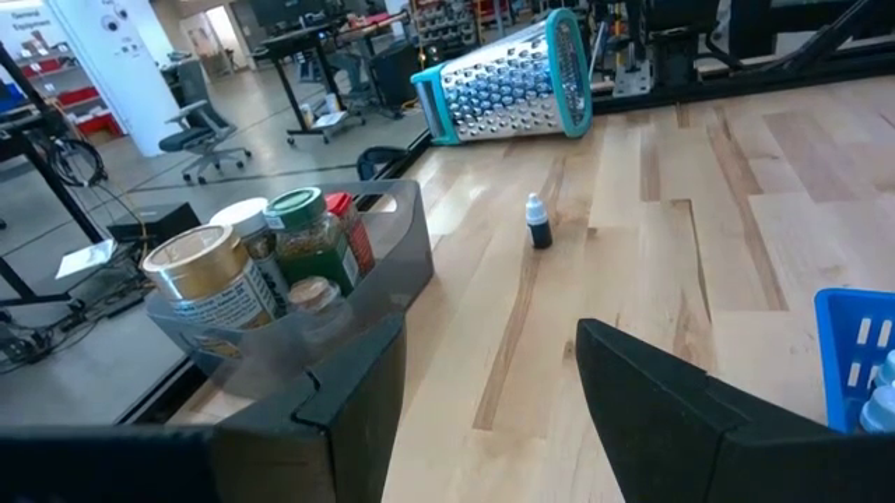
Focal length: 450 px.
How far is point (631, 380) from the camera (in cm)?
8.0
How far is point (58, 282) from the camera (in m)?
2.671
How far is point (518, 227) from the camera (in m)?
0.445
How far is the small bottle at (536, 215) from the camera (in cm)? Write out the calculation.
Real size ≈ 4.8 cm
Edge pixels: (531, 195), (544, 247)
Apparent size = √((544 - 531)² + (247 - 195)²) = 54 px
Distance = focal length × real size / apparent size = 450 × 4.8 / 54 = 40.0 cm
